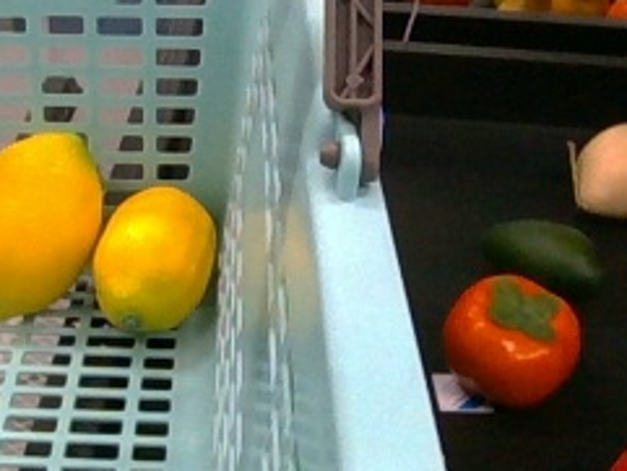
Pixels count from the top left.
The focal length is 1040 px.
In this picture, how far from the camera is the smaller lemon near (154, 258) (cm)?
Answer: I'd say 45.8 cm.
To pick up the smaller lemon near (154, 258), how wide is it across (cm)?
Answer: It's about 5.5 cm across.
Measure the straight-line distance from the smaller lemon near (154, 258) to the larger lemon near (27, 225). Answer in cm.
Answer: My estimate is 5.8 cm.
